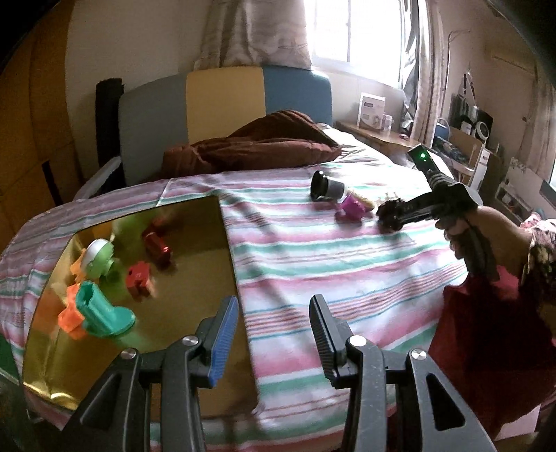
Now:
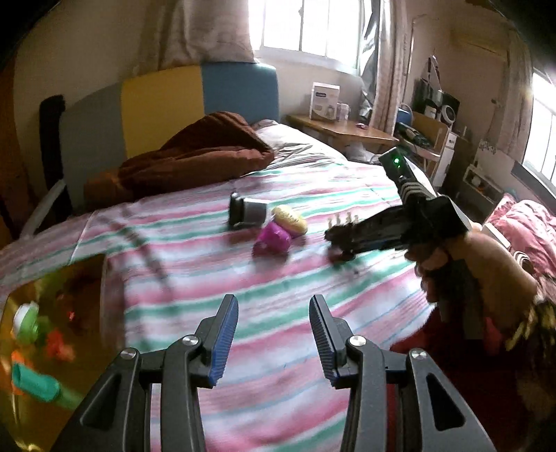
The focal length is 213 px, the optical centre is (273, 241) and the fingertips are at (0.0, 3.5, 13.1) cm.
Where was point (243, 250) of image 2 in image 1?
[327, 215]
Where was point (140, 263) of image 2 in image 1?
[238, 215]
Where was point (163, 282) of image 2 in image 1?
[264, 228]
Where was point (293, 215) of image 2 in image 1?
[363, 195]
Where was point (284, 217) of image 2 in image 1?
[357, 195]
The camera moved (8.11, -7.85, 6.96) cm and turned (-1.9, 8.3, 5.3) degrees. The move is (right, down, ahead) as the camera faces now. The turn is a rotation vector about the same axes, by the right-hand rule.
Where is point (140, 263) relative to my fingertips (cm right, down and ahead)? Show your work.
Match in image 1: (238, 215)
Lens distortion: too large to triangulate
Depth by eye ≈ 26.8 cm
Right of the camera ≈ -19.6 cm
Down from the camera ≈ 3.2 cm
Offset = (right, down, depth) − fingertips = (-19.6, 3.2, 26.8) − (0.0, 3.5, 13.1) = (-19.6, -0.3, 13.7) cm
Between the fingers? no
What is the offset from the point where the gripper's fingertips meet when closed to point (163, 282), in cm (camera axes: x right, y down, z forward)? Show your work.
Match in image 1: (264, 228)
Lens distortion: too large to triangulate
Depth by eye ≈ 24.7 cm
Right of the camera ≈ -14.3 cm
Down from the camera ≈ 5.3 cm
Offset = (right, down, depth) − fingertips = (-14.3, 5.3, 24.7) − (0.0, 3.5, 13.1) = (-14.3, 1.8, 11.6) cm
Between the fingers? no
